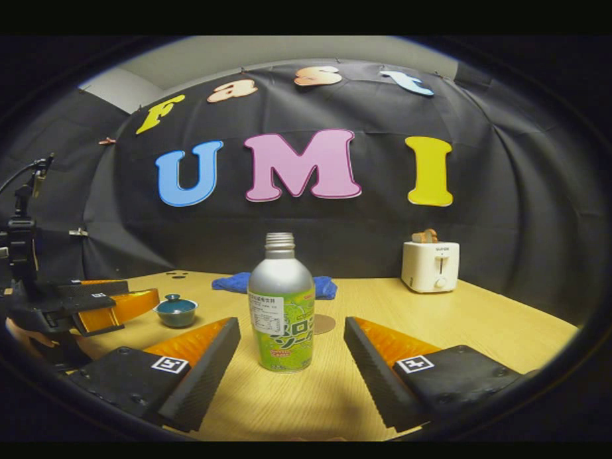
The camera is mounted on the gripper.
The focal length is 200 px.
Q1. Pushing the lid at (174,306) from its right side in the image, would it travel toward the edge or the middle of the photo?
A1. The edge

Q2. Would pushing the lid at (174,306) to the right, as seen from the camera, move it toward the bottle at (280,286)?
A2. Yes

